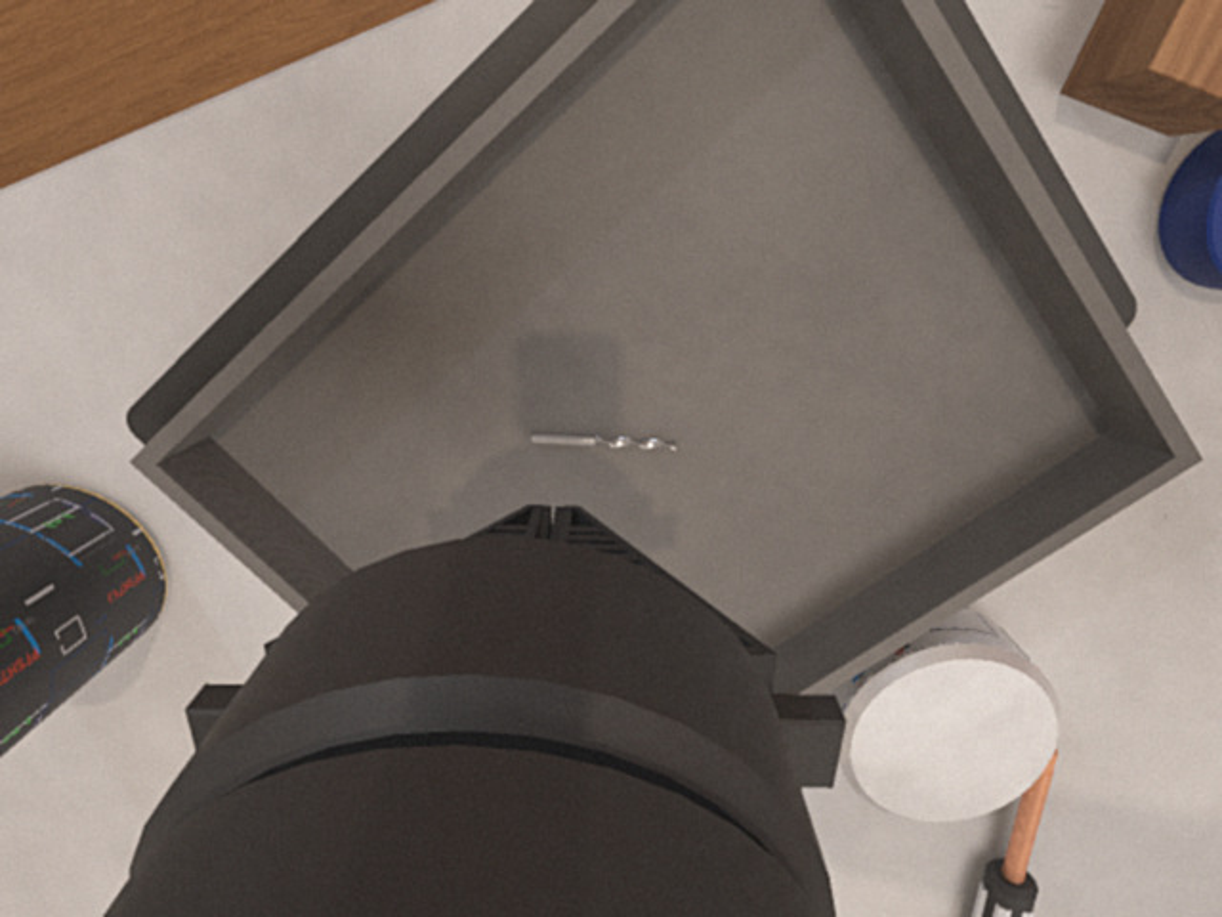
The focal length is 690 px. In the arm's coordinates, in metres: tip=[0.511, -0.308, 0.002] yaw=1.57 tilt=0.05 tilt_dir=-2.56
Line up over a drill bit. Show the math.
Drill bit: pixel (596, 440)
Spot straight below the gripper: (580, 407)
Gap right in the image ≈ 0.006 m
Gap up in the image ≈ -0.012 m
Image right, in the arm's axes = (cos(yaw), sin(yaw)) = (cos(1.57), sin(1.57)) = (0.001, 1.000)
Image up, in the arm's axes = (-sin(yaw), cos(yaw)) = (-1.000, 0.001)
Move = gap right × image right + gap up × image up = 0.006 × (0.001, 1.000) + (-0.012) × (-1.000, 0.001) = (0.012, 0.006) m
Target = tip + move = (0.511, -0.308) + (0.012, 0.006) = (0.523, -0.302) m
Length of the move = √(0.012² + 0.006²) = 0.013 m
Lined up before moving (within 0.02 m)? 0.013 < 0.02, so yes
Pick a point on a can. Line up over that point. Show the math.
Can: pixel (948, 723)
Spot straight below the gripper: (580, 407)
Gap right in the image ≈ 0.142 m
Gap up in the image ≈ -0.110 m
Image right, in the arm's axes = (cos(yaw), sin(yaw)) = (cos(1.57), sin(1.57)) = (0.001, 1.000)
Image up, in the arm's axes = (-sin(yaw), cos(yaw)) = (-1.000, 0.001)
Move = gap right × image right + gap up × image up = 0.142 × (0.001, 1.000) + (-0.110) × (-1.000, 0.001) = (0.110, 0.142) m
Target = tip + move = (0.511, -0.308) + (0.110, 0.142) = (0.621, -0.166) m
Length of the move = √(0.110² + 0.142²) = 0.180 m
Lined up before moving (within 0.02 m)? 0.180 ≥ 0.02, so no
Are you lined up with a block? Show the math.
Block: pixel (1154, 65)
Spot straight below the gripper: (580, 407)
Gap right in the image ≈ 0.152 m
Gap up in the image ≈ 0.107 m
Image right, in the arm's axes = (cos(yaw), sin(yaw)) = (cos(1.57), sin(1.57)) = (0.001, 1.000)
Image up, in the arm's axes = (-sin(yaw), cos(yaw)) = (-1.000, 0.001)
Move = gap right × image right + gap up × image up = 0.152 × (0.001, 1.000) + 0.107 × (-1.000, 0.001) = (-0.107, 0.152) m
Target = tip + move = (0.511, -0.308) + (-0.107, 0.152) = (0.404, -0.156) m
Length of the move = √((-0.107)² + 0.152²) = 0.186 m
Lined up (within 0.02 m)? 0.186 ≥ 0.02, so no
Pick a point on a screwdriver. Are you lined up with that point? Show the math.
Screwdriver: pixel (1011, 874)
Spot straight below the gripper: (580, 407)
Gap right in the image ≈ 0.199 m
Gap up in the image ≈ -0.209 m
Image right, in the arm's axes = (cos(yaw), sin(yaw)) = (cos(1.57), sin(1.57)) = (0.001, 1.000)
Image up, in the arm's axes = (-sin(yaw), cos(yaw)) = (-1.000, 0.001)
Move = gap right × image right + gap up × image up = 0.199 × (0.001, 1.000) + (-0.209) × (-1.000, 0.001) = (0.209, 0.199) m
Target = tip + move = (0.511, -0.308) + (0.209, 0.199) = (0.720, -0.109) m
Length of the move = √(0.209² + 0.199²) = 0.289 m
Lined up (within 0.02 m)? 0.289 ≥ 0.02, so no
